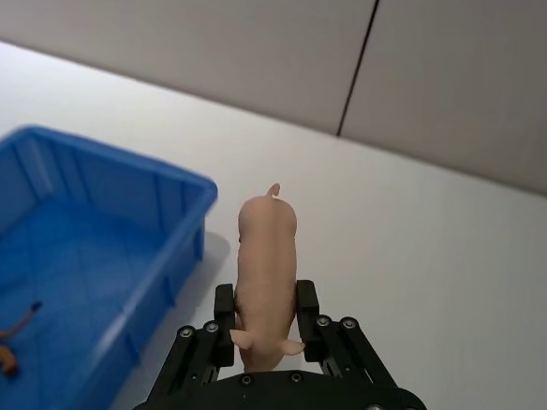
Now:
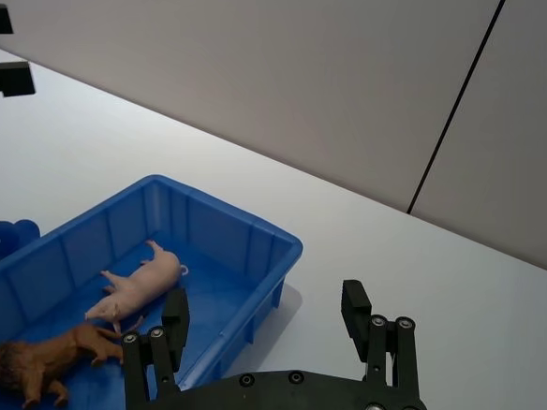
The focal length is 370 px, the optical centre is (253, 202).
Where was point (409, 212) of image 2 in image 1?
[339, 133]
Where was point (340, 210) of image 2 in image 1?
[264, 141]
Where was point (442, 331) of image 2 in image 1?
[377, 255]
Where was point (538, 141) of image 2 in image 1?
[459, 41]
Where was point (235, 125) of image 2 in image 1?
[135, 58]
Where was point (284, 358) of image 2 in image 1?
hidden
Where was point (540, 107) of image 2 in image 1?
[460, 0]
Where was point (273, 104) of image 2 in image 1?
[174, 27]
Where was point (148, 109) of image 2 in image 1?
[27, 48]
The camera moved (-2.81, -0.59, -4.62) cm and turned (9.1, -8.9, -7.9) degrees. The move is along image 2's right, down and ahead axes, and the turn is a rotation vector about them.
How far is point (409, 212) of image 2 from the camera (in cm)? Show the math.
Match in image 1: (339, 133)
Lens distortion: small
Without the rotation = (339, 133) rotated by (-9.1, 8.9, 7.9) degrees = (406, 207)
Parallax in y = 207 - 212 = -5 px, too small to triangulate
Estimated depth ≈ 50.4 cm
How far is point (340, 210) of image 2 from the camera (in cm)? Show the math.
Match in image 1: (264, 141)
Lens distortion: small
Without the rotation = (264, 141) rotated by (-9.1, 8.9, 7.9) degrees = (326, 206)
Parallax in x = 326 - 340 = -14 px
Pixels from centre = 326 - 253 = 73 px
Depth = (focal length * move right - pixels from centre * move ahead) / parallax = (370 * (-2.81) - 73 * (-4.62)) / (-14) = (-1039.7 - (-337.26)) / (-14) = -702.44 / (-14) = 50.2 cm
